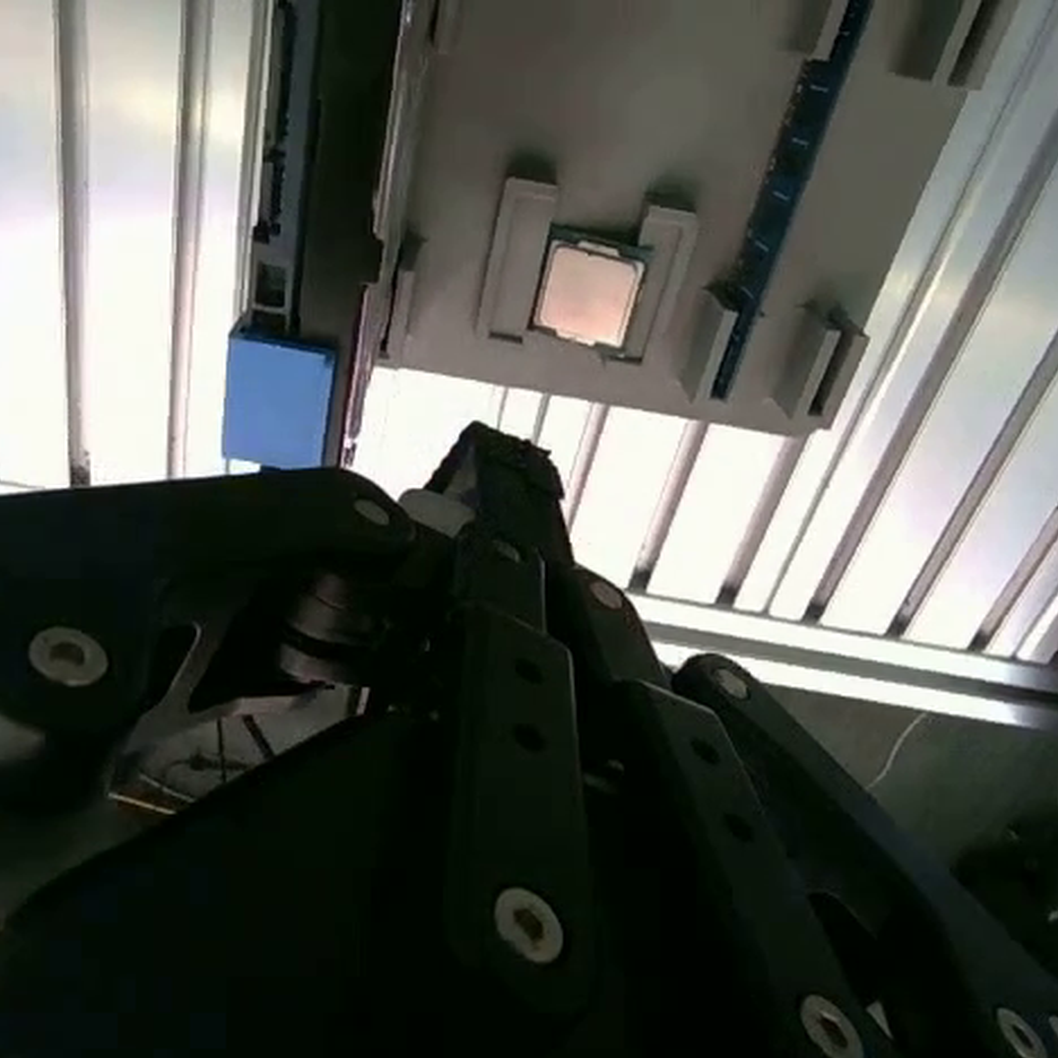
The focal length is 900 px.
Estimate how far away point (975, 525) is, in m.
0.369
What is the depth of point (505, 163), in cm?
29.1
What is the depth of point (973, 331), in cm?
32.6
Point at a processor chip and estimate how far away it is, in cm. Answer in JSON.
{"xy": [591, 281], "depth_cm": 30.3}
